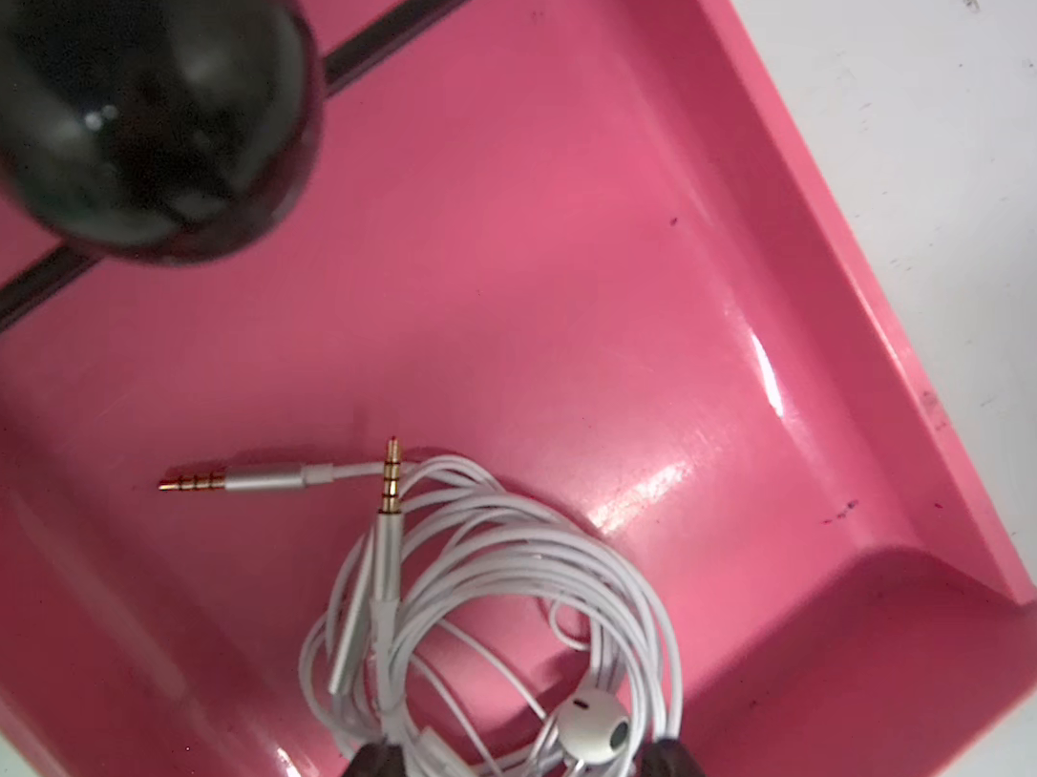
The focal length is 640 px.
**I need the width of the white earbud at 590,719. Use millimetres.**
Approximately 16 millimetres.

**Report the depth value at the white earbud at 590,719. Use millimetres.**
The depth is 144 millimetres.

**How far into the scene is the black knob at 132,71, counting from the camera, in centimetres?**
Roughly 6.1 centimetres.

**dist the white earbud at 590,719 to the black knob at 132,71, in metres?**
Roughly 0.137 metres in a straight line.

